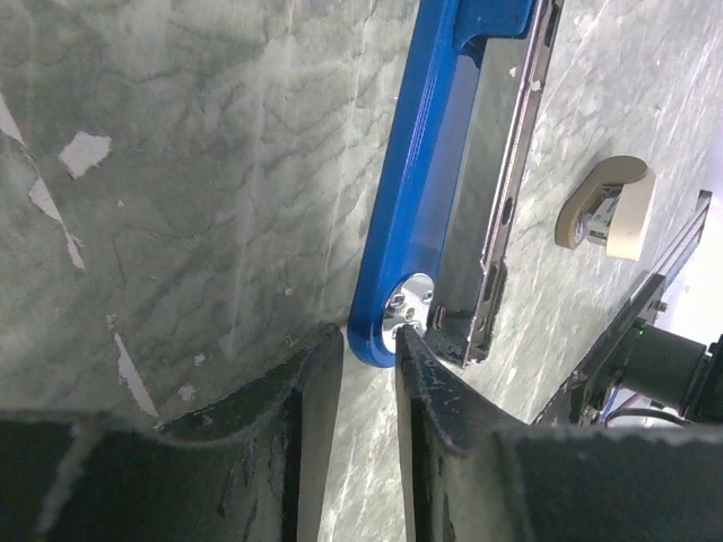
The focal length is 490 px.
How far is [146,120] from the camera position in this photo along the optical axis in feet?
0.31

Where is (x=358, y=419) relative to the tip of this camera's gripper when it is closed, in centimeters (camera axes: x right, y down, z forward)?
(-0.1, 3.6, 2.9)

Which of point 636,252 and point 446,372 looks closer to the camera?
point 446,372

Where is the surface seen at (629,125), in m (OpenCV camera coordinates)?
(0.167, -0.090, 0.294)

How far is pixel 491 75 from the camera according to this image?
0.13 meters

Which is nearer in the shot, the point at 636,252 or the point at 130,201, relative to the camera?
the point at 130,201

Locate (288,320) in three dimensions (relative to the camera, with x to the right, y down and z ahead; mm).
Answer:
(-20, 14, 138)

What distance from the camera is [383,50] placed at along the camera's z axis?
132 mm

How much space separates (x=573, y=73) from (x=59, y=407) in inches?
9.01

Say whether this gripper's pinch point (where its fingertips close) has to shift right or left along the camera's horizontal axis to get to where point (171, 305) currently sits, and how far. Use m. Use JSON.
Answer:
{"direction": "left", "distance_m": 0.043}

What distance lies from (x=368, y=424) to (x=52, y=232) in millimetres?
128

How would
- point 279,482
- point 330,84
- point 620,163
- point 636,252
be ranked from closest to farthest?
point 279,482 → point 330,84 → point 636,252 → point 620,163

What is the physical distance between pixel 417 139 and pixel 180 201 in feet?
0.23

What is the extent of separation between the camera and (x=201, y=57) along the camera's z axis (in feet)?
0.32

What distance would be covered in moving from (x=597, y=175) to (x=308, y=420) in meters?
0.23

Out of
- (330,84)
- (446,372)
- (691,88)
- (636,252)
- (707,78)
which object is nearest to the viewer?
(446,372)

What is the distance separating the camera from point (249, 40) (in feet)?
0.34

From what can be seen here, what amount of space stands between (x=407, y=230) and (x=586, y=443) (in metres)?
0.12

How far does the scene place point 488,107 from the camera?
0.13 metres

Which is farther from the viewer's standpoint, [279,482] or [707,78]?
[707,78]

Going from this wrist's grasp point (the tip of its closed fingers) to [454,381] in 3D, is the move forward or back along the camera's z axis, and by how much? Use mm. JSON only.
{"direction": "back", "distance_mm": 53}

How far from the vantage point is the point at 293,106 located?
0.385 ft

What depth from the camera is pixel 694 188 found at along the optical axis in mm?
509

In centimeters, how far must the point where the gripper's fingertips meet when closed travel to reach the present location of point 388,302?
1.2

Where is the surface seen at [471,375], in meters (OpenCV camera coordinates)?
(0.054, 0.051, 0.237)

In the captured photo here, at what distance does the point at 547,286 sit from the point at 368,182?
0.17 m

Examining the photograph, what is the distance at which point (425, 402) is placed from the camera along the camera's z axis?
0.08 m
